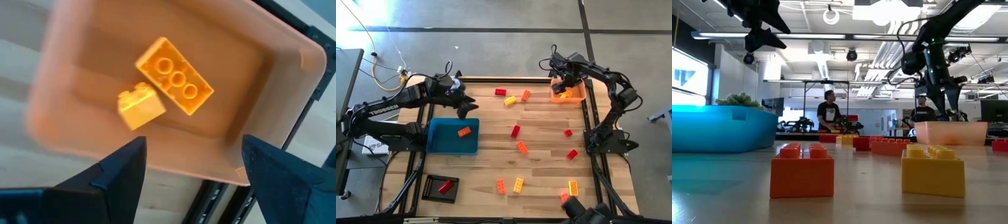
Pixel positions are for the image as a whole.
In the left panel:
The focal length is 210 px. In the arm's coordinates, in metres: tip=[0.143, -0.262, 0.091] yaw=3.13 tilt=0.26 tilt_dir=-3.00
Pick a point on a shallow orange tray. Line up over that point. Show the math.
Shallow orange tray: pixel (276, 49)
Going straight down, the gripper lands at: (160, 94)
Error right in the image: about 0.109 m
Error up in the image: about 0.042 m
Image right, in the arm's axes = (cos(yaw), sin(yaw)) = (cos(3.13), sin(3.13)) = (-1.000, 0.012)
Image up, in the arm's axes = (-sin(yaw), cos(yaw)) = (-0.012, -1.000)
Move = error right * image right + error up * image up = 0.109 * (-1.000, 0.012) + 0.042 * (-0.012, -1.000) = (-0.110, -0.041) m
New position = tip + move = (0.143, -0.262) + (-0.110, -0.041) = (0.033, -0.303) m
Length of the move = sqrt((-0.110)^2 + (-0.041)^2) = 0.117 m
Lined up already (within 0.02 m)? 0.117 >= 0.02, so no
